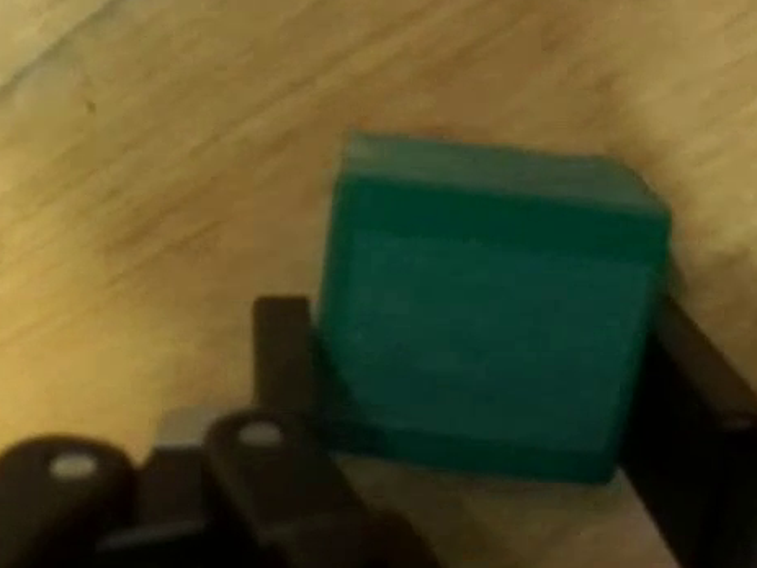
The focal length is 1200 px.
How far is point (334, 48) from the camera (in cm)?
20.1
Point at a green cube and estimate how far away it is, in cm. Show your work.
Position in the image: (489, 313)
Edge pixels: (320, 291), (650, 329)
Size in pixels = sqrt((650 - 320)**2 + (329 - 291)**2) = 332 px
Real size ~ 4.1 cm
Depth = focal length * real size / size in pixels = 1200 * 4.1 / 332 = 14.8 cm
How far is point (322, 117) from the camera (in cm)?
20.4
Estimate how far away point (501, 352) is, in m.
0.151
